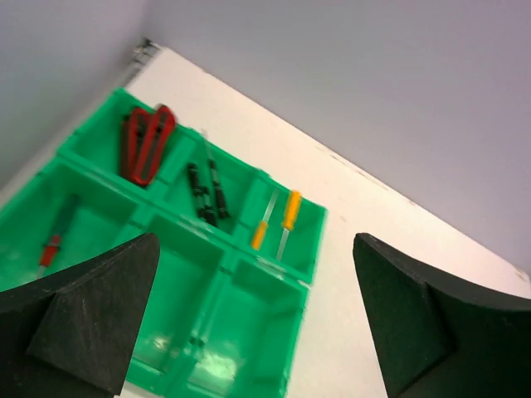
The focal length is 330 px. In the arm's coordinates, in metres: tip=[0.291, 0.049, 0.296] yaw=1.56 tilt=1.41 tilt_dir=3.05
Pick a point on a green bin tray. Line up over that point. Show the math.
Green bin tray: at (178, 274)
Spot straight below the gripper: (144, 327)
Gap right in the image ≈ 0.032 m
Gap up in the image ≈ 0.072 m
Image right, in the arm's axes = (cos(yaw), sin(yaw)) = (cos(1.56), sin(1.56)) = (0.011, 1.000)
Image up, in the arm's axes = (-sin(yaw), cos(yaw)) = (-1.000, 0.011)
Move = gap right × image right + gap up × image up = 0.032 × (0.011, 1.000) + 0.072 × (-1.000, 0.011) = (-0.072, 0.033) m
Target = tip + move = (0.291, 0.049) + (-0.072, 0.033) = (0.219, 0.082) m
Length of the move = √((-0.072)² + 0.033²) = 0.079 m
Lined up already (within 0.02 m)? 0.079 ≥ 0.02, so no
